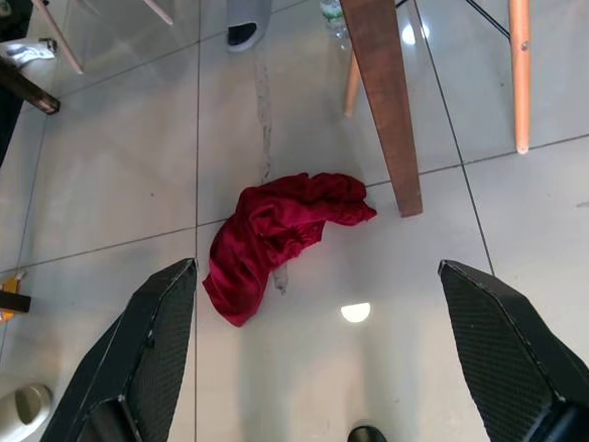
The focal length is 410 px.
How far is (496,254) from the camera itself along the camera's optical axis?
2.306 ft

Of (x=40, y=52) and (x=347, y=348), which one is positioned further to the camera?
(x=40, y=52)

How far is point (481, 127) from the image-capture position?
79.7 centimetres

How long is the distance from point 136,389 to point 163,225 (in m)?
0.956

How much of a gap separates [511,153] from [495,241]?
178 millimetres

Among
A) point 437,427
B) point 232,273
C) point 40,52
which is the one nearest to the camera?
point 437,427

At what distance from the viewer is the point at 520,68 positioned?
61.0 centimetres

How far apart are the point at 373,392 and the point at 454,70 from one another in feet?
2.206

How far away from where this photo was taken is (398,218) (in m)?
0.789

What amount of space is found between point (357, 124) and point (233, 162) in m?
0.309

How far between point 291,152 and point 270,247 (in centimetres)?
25.0

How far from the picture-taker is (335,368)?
0.722 metres

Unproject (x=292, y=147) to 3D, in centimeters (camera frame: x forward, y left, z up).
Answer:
(94.0, 0.5, 17.0)

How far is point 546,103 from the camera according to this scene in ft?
2.533

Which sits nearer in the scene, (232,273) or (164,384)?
(164,384)

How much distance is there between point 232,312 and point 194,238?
217 millimetres

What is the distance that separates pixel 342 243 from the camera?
2.660ft

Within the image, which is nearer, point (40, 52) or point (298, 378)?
point (298, 378)

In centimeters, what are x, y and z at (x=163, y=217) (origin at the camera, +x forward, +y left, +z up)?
(98.8, 32.4, 0.8)

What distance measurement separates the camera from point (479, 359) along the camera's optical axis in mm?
92

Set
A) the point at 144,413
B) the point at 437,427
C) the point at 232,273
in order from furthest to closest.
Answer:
the point at 232,273
the point at 437,427
the point at 144,413

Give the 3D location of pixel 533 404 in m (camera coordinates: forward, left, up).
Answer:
(0.071, -0.042, -0.032)

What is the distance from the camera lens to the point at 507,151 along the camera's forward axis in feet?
2.500
